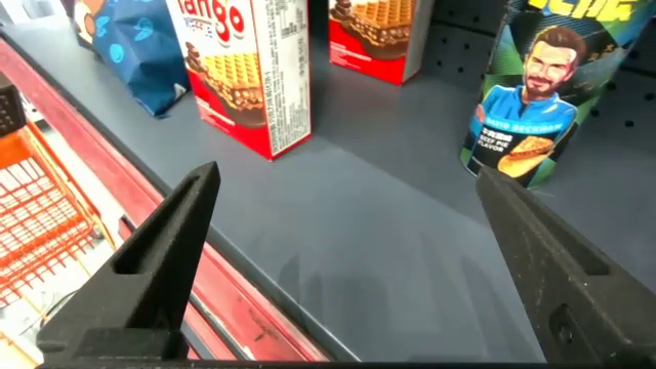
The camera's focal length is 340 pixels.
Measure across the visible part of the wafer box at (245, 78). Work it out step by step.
Actual span ≈ 10.6 cm
Opposite edges: (190, 80), (307, 77)
Span in the image = √((307 - 190)² + (80 - 77)²) = 117 px
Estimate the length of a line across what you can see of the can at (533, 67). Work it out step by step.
Actual span ≈ 7.6 cm
Opposite edges: (495, 43), (594, 106)
Span in the image = √((594 - 495)² + (106 - 43)²) = 117 px
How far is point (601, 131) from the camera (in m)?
0.33
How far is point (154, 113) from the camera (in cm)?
32.3
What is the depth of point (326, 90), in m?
0.37
